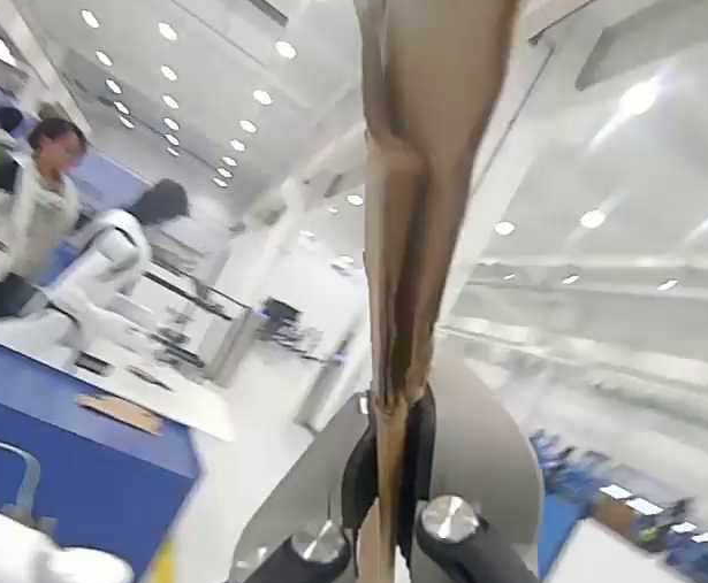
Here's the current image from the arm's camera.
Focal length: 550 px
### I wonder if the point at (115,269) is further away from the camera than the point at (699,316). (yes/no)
No

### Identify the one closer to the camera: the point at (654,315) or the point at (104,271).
The point at (104,271)

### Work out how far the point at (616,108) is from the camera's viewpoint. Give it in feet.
15.5ft

